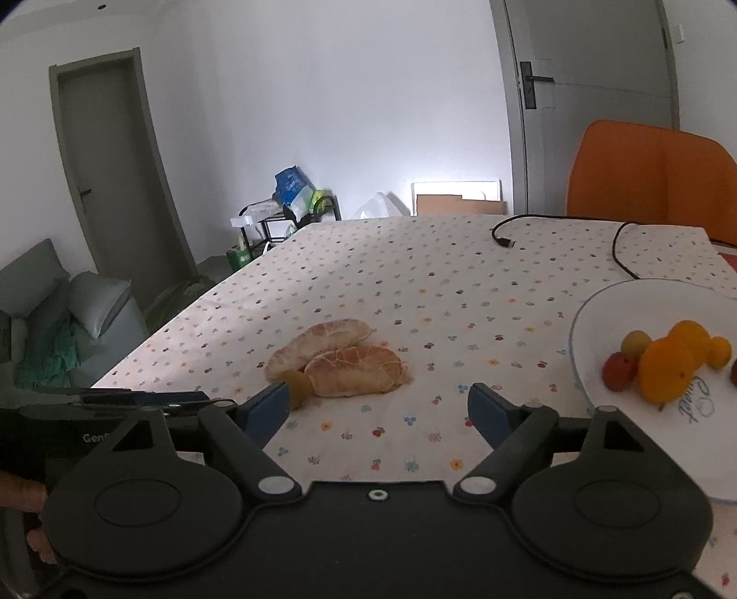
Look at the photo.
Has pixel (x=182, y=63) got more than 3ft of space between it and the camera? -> Yes
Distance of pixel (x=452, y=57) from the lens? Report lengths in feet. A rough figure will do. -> 4ft
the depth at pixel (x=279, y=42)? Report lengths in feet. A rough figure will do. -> 5ft
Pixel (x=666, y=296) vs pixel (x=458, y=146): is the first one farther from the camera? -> No
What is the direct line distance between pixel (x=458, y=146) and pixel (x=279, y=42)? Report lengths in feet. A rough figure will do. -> 4ft
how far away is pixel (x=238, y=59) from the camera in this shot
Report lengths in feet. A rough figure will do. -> 5ft
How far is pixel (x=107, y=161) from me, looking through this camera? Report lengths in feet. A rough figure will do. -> 6ft
